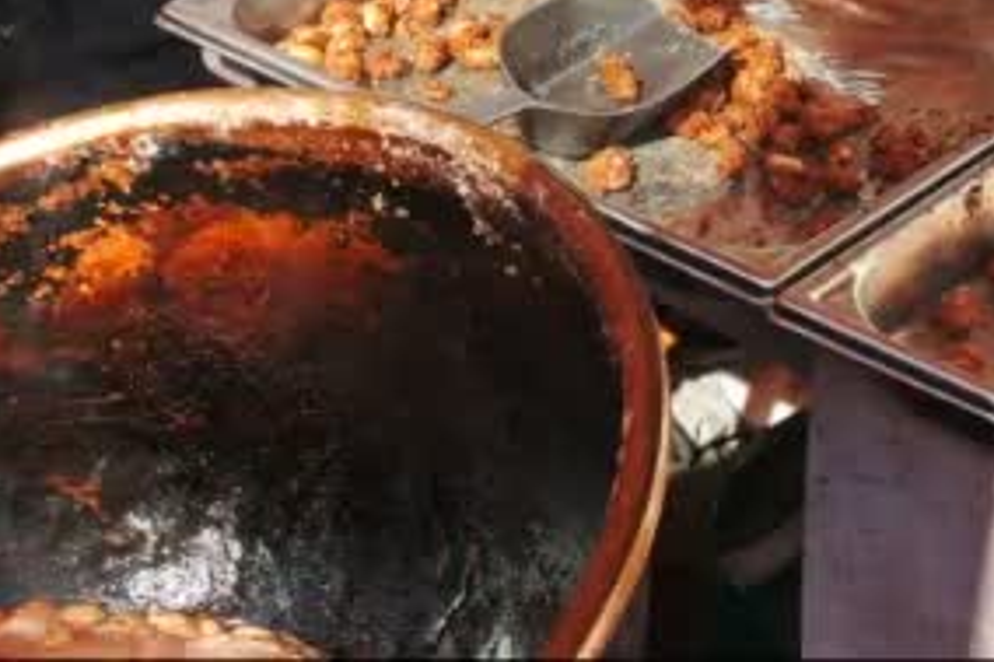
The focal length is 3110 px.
[request] Which sits further from the lens, the metal scoop or pixel (19, 187)?
[reply] Looks like the metal scoop.
[request] Which sits further from the lens, pixel (691, 96) or pixel (530, 373)?
[reply] Looks like pixel (691, 96).
[request] what depth is pixel (96, 271) at
[reply] Maybe 4.6 ft.
